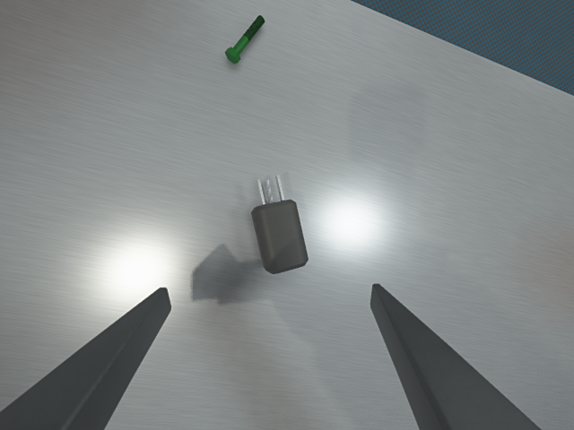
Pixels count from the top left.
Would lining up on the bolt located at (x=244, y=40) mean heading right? No
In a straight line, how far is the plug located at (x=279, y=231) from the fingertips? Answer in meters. 0.050
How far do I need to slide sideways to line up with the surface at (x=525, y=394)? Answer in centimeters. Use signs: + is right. 21.8
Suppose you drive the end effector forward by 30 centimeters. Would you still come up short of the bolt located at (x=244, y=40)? No
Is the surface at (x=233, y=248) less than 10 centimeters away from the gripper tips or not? Yes
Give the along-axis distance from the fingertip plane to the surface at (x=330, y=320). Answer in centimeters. 5.6
